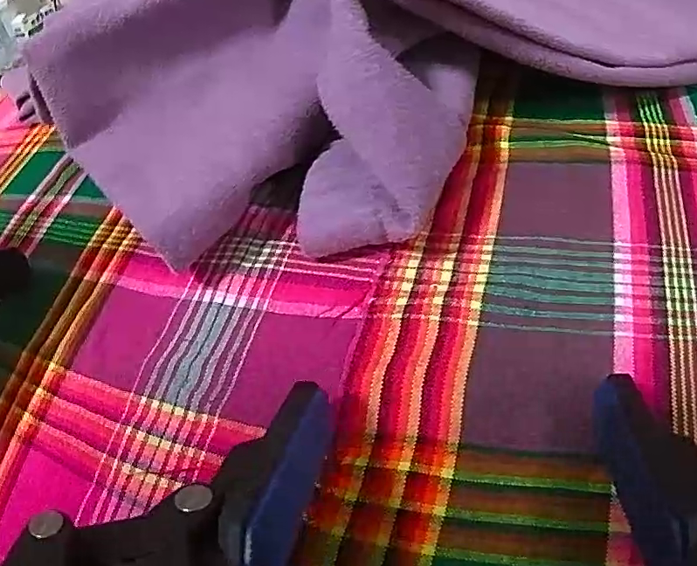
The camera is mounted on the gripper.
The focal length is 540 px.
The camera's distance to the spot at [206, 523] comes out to 8 cm.
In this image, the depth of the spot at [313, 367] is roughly 14 cm.
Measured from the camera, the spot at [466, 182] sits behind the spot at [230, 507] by 9 cm.
